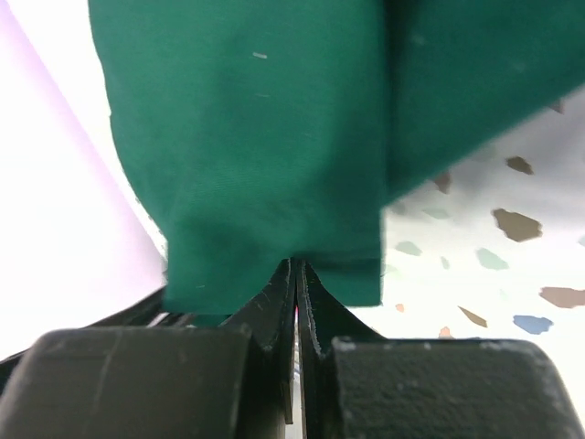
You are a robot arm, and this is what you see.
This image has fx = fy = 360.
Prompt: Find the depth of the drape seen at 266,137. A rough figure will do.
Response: 13 centimetres

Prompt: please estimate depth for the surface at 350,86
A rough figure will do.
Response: 11 centimetres

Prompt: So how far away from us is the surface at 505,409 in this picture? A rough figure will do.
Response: 3 centimetres

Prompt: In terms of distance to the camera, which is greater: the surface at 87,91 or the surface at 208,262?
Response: The surface at 87,91

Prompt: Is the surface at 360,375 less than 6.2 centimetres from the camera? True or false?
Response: True

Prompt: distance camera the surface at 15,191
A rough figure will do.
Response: 60 centimetres

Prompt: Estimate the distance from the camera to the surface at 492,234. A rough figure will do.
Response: 17 centimetres

